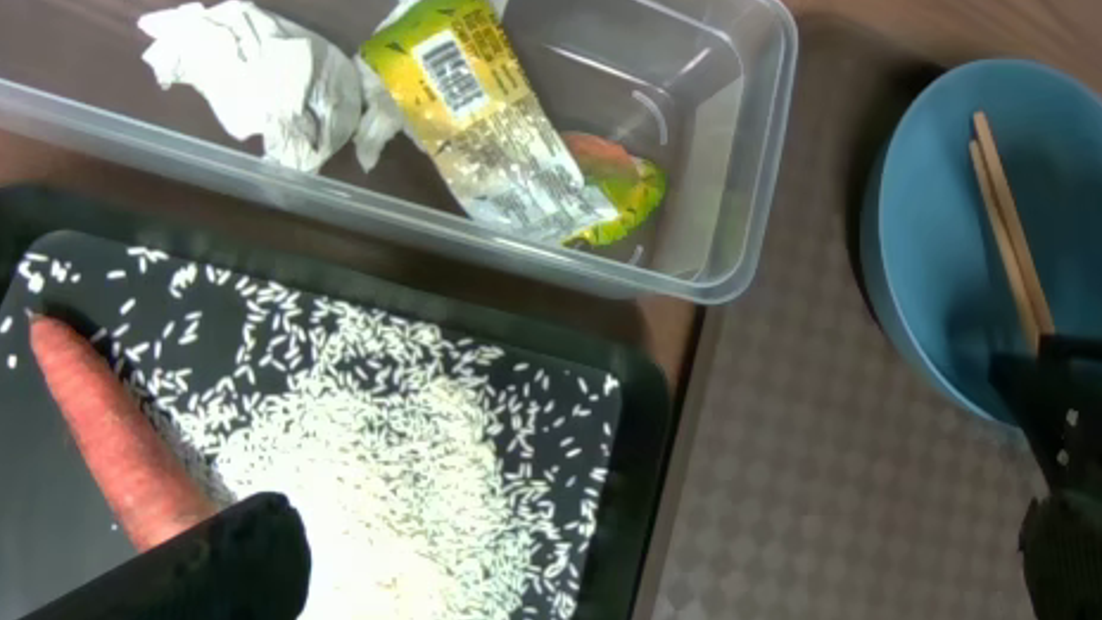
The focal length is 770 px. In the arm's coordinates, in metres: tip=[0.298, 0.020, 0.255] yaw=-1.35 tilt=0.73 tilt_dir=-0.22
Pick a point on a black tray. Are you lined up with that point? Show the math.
Black tray: at (3, 219)
Spot straight below the gripper: (443, 443)
Gap right in the image ≈ -0.169 m
Gap up in the image ≈ 0.084 m
Image right, in the arm's axes = (cos(yaw), sin(yaw)) = (cos(-1.35), sin(-1.35)) = (0.219, -0.976)
Image up, in the arm's axes = (-sin(yaw), cos(yaw)) = (0.976, 0.219)
Move = gap right × image right + gap up × image up = -0.169 × (0.219, -0.976) + 0.084 × (0.976, 0.219) = (0.045, 0.183) m
Target = tip + move = (0.298, 0.020) + (0.045, 0.183) = (0.343, 0.203) m
Length of the move = √(0.045² + 0.183²) = 0.188 m
Lined up (within 0.02 m)? 0.188 ≥ 0.02, so no
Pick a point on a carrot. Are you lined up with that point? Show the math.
Carrot: at (157, 500)
Spot straight below the gripper: (443, 443)
Gap right in the image ≈ -0.102 m
Gap up in the image ≈ -0.019 m
Image right, in the arm's axes = (cos(yaw), sin(yaw)) = (cos(-1.35), sin(-1.35)) = (0.219, -0.976)
Image up, in the arm's axes = (-sin(yaw), cos(yaw)) = (0.976, 0.219)
Move = gap right × image right + gap up × image up = -0.102 × (0.219, -0.976) + (-0.019) × (0.976, 0.219) = (-0.041, 0.095) m
Target = tip + move = (0.298, 0.020) + (-0.041, 0.095) = (0.257, 0.115) m
Length of the move = √((-0.041)² + 0.095²) = 0.103 m
Lined up (within 0.02 m)? 0.103 ≥ 0.02, so no
